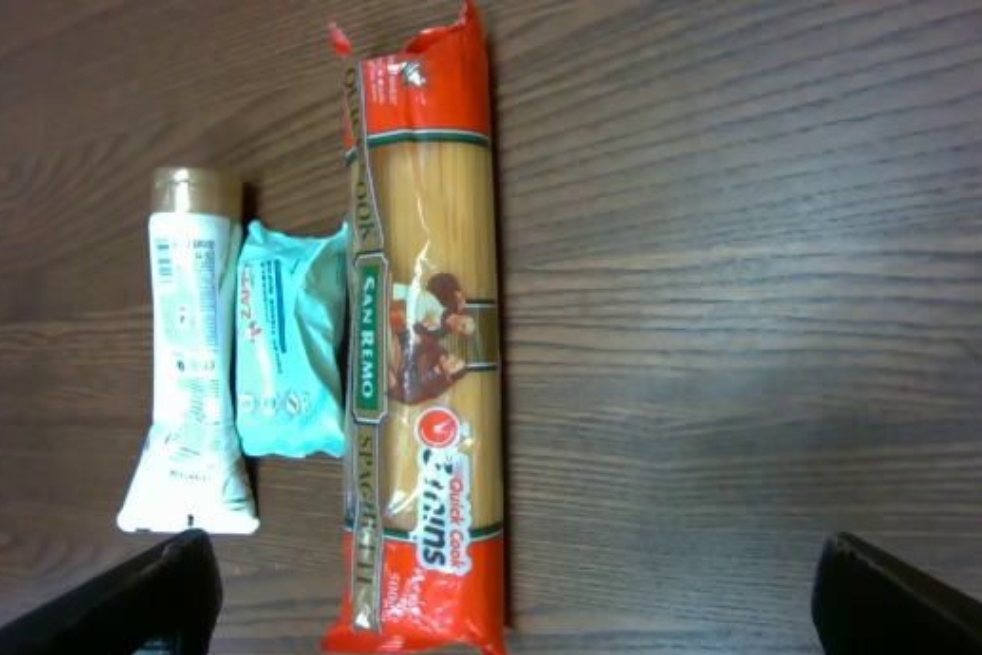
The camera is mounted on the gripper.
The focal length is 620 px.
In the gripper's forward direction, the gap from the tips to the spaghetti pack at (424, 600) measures 13.2 centimeters.
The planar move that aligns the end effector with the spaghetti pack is 4.1 centimeters left and 15.3 centimeters down.
